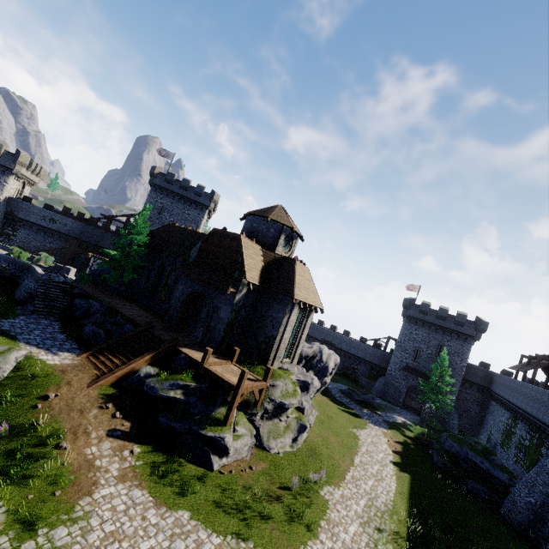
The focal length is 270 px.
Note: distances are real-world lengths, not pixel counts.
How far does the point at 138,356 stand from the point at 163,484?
24.4ft

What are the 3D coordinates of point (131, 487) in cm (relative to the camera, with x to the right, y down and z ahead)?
(-600, 896, 1154)

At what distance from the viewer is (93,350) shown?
17.2 m

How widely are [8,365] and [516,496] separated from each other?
3455 centimetres

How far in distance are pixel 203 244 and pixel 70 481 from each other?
1632cm

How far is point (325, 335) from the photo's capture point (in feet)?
181

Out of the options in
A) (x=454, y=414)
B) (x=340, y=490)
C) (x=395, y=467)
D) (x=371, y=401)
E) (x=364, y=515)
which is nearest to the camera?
(x=364, y=515)

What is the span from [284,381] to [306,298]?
699 centimetres

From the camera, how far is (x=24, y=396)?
12867 millimetres

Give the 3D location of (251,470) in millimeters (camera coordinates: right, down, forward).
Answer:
(-1270, 10951, 15336)

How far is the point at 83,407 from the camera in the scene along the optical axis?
13570mm

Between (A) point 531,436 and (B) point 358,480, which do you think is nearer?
(B) point 358,480

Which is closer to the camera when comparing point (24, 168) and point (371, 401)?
point (371, 401)

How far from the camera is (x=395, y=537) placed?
14.5 meters

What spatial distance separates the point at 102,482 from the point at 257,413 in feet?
29.0

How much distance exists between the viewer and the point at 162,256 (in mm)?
29750

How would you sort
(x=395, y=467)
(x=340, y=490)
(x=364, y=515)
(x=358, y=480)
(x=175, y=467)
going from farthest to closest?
(x=395, y=467)
(x=358, y=480)
(x=340, y=490)
(x=364, y=515)
(x=175, y=467)

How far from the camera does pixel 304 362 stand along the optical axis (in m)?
26.3

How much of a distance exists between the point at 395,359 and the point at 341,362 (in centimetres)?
1017

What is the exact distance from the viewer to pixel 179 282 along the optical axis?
2330 centimetres

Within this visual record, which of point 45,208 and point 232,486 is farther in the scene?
point 45,208

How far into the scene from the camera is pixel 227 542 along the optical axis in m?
10.7

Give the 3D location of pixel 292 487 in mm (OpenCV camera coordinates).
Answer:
(959, 11624, 14969)
